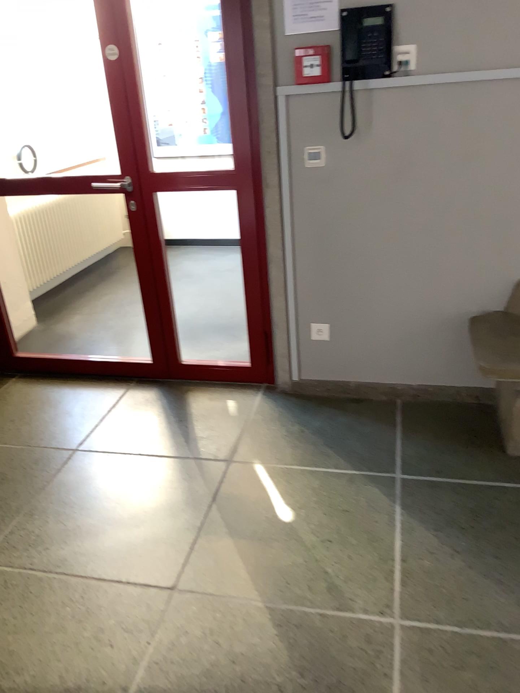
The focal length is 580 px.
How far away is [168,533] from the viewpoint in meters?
2.09

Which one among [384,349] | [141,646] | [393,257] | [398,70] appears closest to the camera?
[141,646]

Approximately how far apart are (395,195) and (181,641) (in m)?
1.86

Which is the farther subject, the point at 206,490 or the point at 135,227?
the point at 135,227

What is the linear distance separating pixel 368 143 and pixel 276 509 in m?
1.51

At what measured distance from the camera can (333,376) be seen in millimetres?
2875

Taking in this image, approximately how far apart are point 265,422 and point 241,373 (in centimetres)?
39

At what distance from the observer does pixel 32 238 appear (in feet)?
13.8

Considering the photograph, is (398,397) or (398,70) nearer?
(398,70)

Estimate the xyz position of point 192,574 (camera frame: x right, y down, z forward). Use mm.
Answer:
(-227, 756, 1902)

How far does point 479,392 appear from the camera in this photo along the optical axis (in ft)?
8.79

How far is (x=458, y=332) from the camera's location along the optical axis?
2.64 meters

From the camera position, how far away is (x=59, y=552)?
203 cm

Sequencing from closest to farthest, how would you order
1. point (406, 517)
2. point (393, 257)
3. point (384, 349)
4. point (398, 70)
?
point (406, 517) → point (398, 70) → point (393, 257) → point (384, 349)

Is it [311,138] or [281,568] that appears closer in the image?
[281,568]

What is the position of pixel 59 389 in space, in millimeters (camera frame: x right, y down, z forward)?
(-1113, 250, 3188)

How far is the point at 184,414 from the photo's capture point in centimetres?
284

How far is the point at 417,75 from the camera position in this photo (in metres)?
2.23

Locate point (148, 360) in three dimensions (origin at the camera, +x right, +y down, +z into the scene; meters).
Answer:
(-0.63, 0.09, 3.23)

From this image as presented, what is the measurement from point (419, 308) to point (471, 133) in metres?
0.77

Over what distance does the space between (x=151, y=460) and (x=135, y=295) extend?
7.32ft

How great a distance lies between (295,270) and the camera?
8.82 feet

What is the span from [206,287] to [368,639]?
10.8ft
